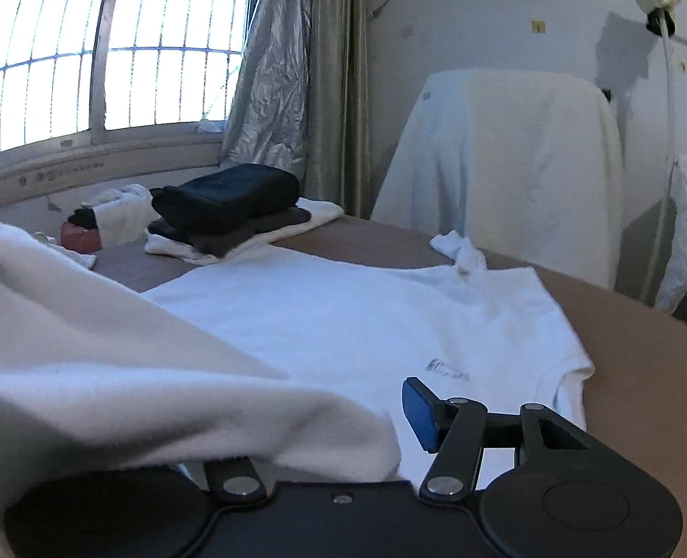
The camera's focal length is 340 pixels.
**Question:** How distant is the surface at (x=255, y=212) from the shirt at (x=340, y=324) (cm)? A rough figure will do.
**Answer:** 43 centimeters

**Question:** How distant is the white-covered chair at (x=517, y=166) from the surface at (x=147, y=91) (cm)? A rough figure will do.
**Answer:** 151 centimeters

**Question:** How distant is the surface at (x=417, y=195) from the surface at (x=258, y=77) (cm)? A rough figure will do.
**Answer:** 88 centimeters

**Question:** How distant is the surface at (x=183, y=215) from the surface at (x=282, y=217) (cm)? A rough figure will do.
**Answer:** 25 centimeters

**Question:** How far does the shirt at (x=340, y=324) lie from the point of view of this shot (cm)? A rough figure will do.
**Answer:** 43 centimeters

